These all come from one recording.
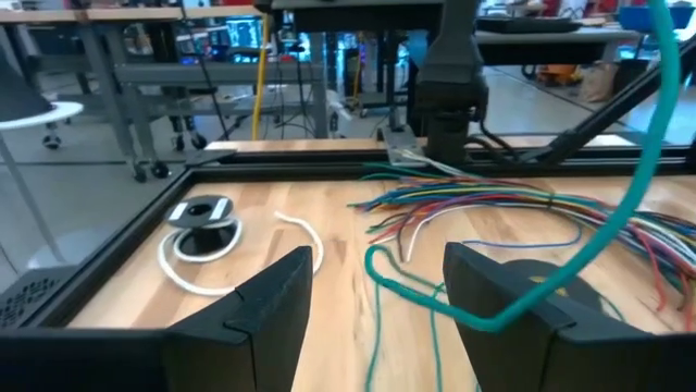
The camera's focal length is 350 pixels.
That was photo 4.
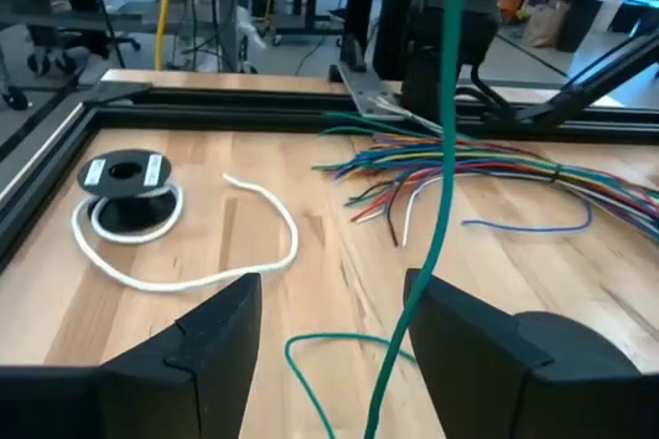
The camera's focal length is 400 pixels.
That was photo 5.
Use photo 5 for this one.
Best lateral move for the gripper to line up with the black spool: left.
